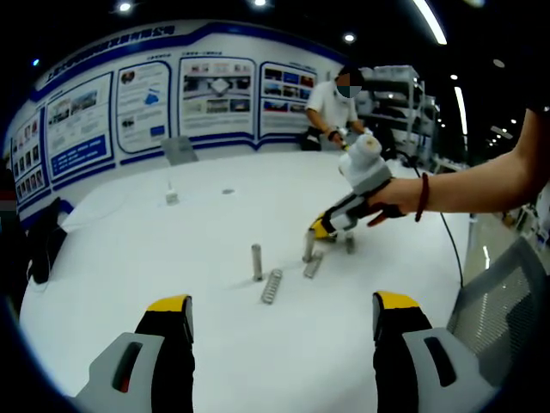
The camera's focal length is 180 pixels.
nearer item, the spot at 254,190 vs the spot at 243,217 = The spot at 243,217.
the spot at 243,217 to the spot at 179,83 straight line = 2.1 m.
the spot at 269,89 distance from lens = 2.0 m.
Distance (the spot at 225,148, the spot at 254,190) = 1.8 m.
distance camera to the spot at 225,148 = 2.1 m.
